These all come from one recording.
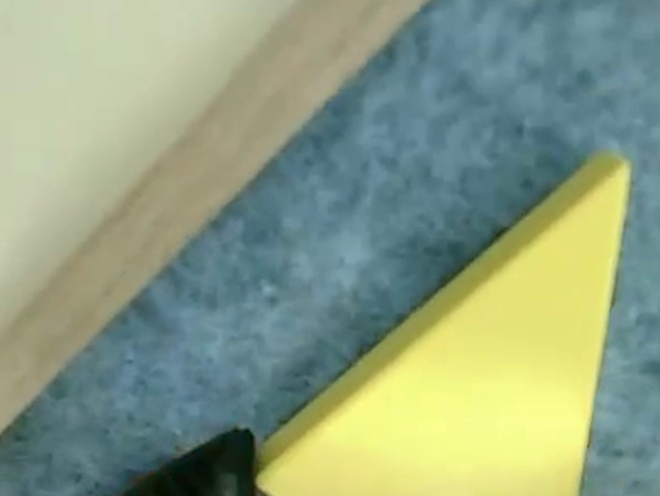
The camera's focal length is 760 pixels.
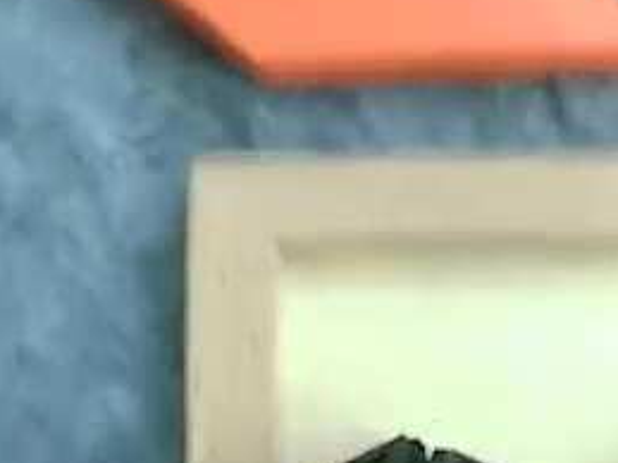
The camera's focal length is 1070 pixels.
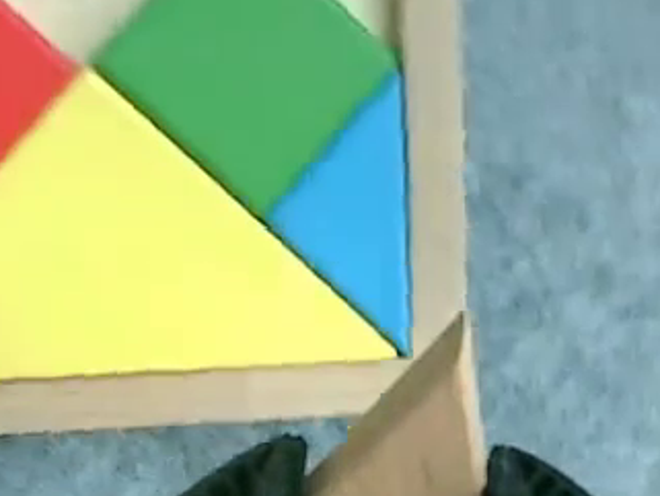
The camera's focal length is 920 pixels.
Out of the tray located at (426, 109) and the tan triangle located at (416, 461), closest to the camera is the tan triangle.
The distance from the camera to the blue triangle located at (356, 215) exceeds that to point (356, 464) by five centimetres.
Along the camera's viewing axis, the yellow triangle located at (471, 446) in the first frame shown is eleven centimetres out.
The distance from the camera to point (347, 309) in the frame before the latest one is twelve centimetres.
